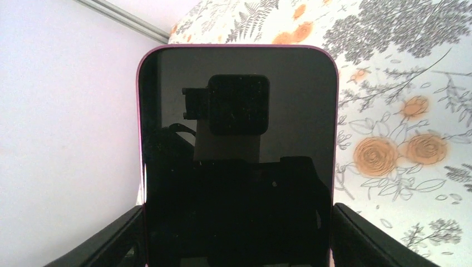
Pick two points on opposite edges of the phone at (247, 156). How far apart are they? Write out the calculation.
Actual size ≈ 6.7 cm
Edges: (142, 156), (334, 156)
Size in pixels = 334 − 142 = 192 px
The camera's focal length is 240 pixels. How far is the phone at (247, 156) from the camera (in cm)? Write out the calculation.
Depth = focal length × actual size ÷ size in pixels = 240 × 6.7 ÷ 192 = 8.4 cm
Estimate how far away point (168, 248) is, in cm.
8.6
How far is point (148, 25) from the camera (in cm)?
76.4
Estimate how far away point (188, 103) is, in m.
0.080
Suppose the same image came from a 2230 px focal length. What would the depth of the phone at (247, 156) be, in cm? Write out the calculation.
Depth = focal length × actual size ÷ size in pixels = 2230 × 6.7 ÷ 192 = 77.8 cm
